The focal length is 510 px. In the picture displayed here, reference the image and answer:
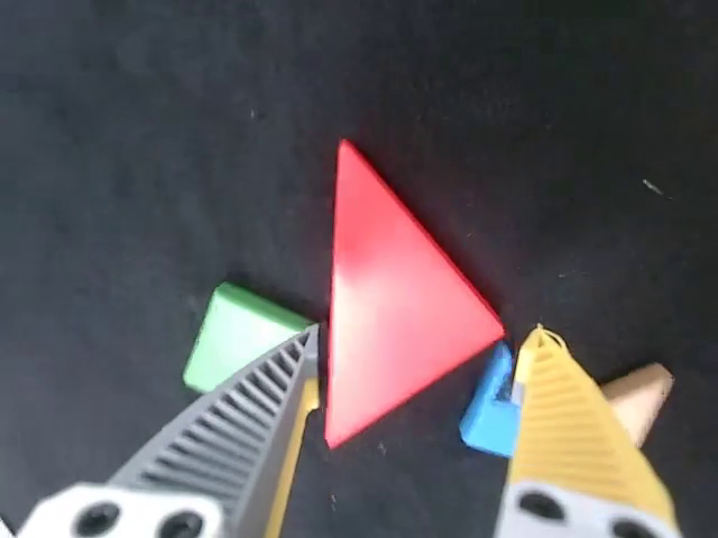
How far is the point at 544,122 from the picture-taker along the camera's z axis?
0.128 metres

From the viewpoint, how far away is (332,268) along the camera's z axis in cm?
14.6

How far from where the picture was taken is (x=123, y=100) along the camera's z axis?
0.440 ft

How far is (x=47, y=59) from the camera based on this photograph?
0.132 m

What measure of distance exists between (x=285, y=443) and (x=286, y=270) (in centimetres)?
5.9

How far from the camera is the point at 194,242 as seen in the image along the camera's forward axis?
14.7cm

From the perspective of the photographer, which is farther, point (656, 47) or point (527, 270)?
point (527, 270)

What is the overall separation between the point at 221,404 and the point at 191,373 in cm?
6.5

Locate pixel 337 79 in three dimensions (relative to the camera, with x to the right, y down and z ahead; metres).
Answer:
(-0.002, -0.046, 0.128)

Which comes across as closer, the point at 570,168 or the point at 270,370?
the point at 270,370

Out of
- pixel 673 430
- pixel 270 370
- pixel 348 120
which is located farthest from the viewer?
pixel 673 430

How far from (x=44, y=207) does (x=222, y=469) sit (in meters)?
0.104

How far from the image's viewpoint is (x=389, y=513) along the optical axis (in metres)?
0.181

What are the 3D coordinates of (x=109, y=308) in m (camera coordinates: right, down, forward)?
(-0.073, 0.014, 0.157)

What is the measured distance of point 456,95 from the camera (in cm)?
12.7

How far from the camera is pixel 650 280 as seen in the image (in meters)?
0.141

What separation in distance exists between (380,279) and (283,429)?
0.056 meters

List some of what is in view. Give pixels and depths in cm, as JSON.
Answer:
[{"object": "red triangle", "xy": [393, 286], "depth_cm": 14.2}, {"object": "green square", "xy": [230, 336], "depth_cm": 15.1}, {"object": "tan triangle", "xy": [638, 391], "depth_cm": 14.8}, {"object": "small blue triangle", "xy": [489, 406], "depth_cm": 15.3}]
